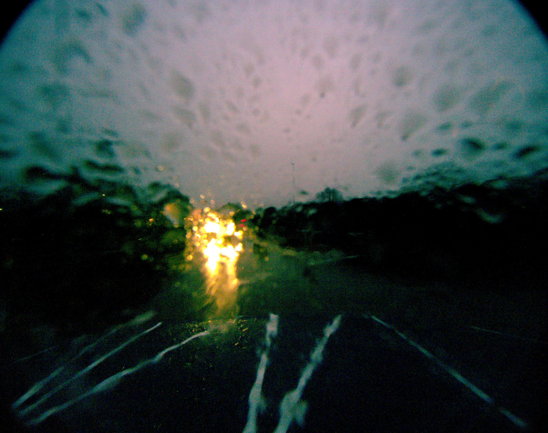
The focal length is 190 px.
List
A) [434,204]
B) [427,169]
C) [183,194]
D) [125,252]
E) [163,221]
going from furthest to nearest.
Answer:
[427,169] → [183,194] → [163,221] → [434,204] → [125,252]

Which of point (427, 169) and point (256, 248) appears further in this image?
point (427, 169)

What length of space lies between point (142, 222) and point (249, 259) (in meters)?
13.0

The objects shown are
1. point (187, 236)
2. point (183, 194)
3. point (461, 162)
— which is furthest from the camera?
point (461, 162)

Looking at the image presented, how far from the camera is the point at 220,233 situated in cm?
1358

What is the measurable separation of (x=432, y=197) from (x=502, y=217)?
3.59 metres

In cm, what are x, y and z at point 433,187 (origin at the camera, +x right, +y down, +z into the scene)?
(3347, -656, 4072)

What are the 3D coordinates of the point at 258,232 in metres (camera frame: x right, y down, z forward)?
(-1.27, 1.06, 14.44)

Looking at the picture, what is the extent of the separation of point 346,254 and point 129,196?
54.3ft

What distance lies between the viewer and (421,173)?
35.7 meters

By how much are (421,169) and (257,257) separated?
40.1 metres

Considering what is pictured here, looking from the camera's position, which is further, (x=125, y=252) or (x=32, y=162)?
(x=125, y=252)

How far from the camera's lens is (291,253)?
8.30 metres

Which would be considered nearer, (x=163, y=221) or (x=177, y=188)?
(x=163, y=221)

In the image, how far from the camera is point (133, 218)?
16.0 m

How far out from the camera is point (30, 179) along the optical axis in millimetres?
14076

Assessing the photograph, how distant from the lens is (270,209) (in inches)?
1430

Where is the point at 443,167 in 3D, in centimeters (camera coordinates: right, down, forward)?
(3039, -916, 3467)

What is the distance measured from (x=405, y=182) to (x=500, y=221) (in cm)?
2821

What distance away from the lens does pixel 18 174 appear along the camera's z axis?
13842 millimetres

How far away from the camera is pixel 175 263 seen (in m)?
6.82

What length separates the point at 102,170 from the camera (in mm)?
5322

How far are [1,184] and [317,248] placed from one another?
18.9 m
